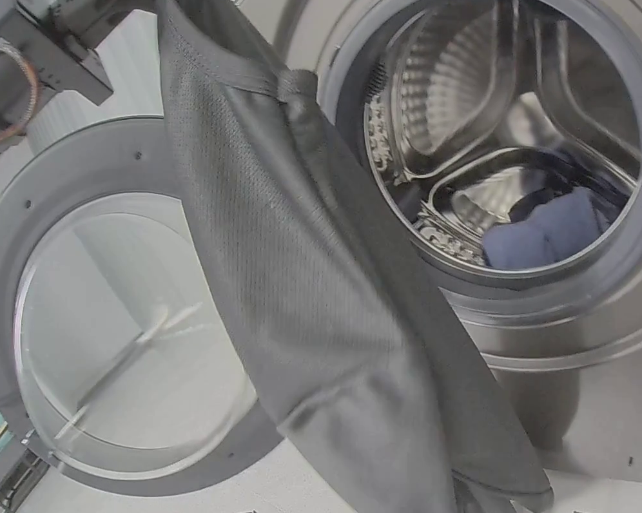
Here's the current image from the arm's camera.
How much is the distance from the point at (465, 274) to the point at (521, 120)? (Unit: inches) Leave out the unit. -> 11.0
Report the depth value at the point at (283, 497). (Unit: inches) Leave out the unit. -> 24.3
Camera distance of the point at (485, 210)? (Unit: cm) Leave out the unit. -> 58.6
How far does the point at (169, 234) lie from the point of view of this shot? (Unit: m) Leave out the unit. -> 0.363
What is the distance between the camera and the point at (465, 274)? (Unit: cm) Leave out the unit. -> 39.2
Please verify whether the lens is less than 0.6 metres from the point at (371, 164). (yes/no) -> Yes.
